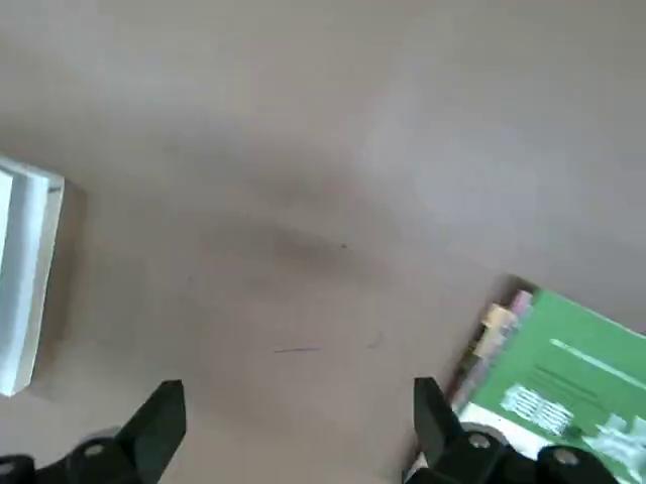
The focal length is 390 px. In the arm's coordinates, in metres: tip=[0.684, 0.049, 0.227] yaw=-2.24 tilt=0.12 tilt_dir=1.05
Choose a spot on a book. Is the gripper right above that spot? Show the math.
Book: at (563, 383)
Spot straight below the gripper: (344, 271)
Error right in the image ≈ 0.183 m
Error up in the image ≈ -0.083 m
Image right, in the arm's axes = (cos(yaw), sin(yaw)) = (cos(-2.24), sin(-2.24)) = (-0.620, -0.784)
Image up, in the arm's axes = (-sin(yaw), cos(yaw)) = (0.784, -0.620)
Move = error right × image right + error up × image up = 0.183 × (-0.620, -0.784) + (-0.083) × (0.784, -0.620) = (-0.179, -0.092) m
New position = tip + move = (0.684, 0.049) + (-0.179, -0.092) = (0.505, -0.043) m
Distance to move = √((-0.179)² + (-0.092)²) = 0.201 m
Lined up (within 0.02 m)? 0.201 ≥ 0.02, so no
